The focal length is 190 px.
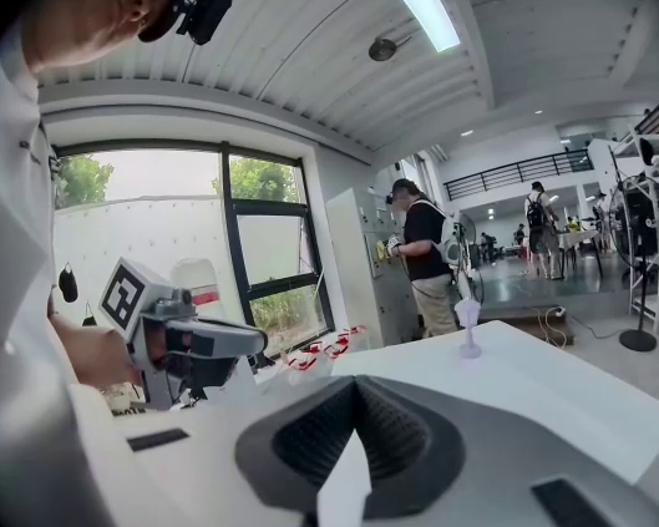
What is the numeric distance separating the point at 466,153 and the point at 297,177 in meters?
6.517

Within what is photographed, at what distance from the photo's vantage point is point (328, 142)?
2240mm

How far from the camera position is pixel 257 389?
1006 millimetres

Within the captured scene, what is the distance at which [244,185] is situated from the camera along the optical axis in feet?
6.100

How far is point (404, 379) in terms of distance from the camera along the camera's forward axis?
1.463ft

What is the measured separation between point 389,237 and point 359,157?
143.9 centimetres

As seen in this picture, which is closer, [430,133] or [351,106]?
[351,106]

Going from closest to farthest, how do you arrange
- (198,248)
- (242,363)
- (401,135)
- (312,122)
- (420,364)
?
(420,364)
(242,363)
(198,248)
(312,122)
(401,135)

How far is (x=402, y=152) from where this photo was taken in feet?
8.205

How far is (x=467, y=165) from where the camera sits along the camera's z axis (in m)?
5.200

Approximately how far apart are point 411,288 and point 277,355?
1744 millimetres

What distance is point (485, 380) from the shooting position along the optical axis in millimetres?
318

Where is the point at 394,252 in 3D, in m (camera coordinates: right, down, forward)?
(0.523, -0.097, 1.460)

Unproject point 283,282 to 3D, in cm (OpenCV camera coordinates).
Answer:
(-47.7, 18.8, 191.9)

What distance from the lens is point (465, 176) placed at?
17.582ft

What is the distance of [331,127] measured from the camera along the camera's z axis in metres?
2.225

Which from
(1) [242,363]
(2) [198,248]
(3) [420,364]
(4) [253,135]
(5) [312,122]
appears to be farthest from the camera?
(5) [312,122]

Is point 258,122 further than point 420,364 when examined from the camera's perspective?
Yes

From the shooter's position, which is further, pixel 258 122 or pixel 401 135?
pixel 401 135

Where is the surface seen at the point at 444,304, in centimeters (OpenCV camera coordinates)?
(88.8, 31.2, 126.7)

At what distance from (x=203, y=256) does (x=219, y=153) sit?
1.036 m

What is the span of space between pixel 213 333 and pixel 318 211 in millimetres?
2121

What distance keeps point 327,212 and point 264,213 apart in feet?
2.172
